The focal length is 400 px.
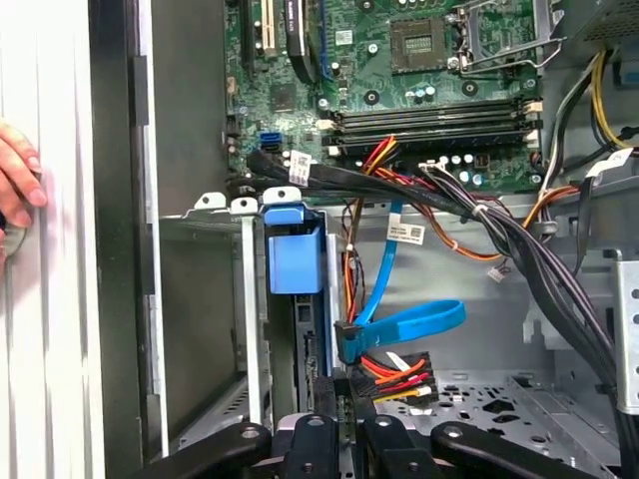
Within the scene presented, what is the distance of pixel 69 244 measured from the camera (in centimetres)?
37.1

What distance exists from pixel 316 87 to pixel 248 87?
0.06 m

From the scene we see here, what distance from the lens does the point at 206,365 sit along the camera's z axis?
0.27m

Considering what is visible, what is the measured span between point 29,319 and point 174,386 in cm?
25.8

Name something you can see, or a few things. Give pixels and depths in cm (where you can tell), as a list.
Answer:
- blue disk wire (401, 321)
- grey metal cage (215, 212): 19.4 cm

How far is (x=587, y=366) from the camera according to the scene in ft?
0.83

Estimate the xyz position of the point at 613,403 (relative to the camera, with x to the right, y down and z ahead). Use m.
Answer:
(0.136, 0.073, 0.180)

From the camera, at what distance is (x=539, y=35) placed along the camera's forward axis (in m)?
0.28

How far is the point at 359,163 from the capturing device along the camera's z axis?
11.95 inches

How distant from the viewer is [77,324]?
1.208ft

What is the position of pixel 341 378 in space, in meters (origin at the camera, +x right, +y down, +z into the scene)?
(0.010, 0.056, 0.163)

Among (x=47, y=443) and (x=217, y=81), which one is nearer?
(x=217, y=81)

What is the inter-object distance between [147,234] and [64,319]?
0.26 m

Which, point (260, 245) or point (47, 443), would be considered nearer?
point (260, 245)

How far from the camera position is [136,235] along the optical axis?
0.570ft

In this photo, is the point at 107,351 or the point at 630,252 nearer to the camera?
the point at 107,351

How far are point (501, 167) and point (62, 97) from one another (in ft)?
1.31

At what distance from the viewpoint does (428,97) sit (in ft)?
1.01
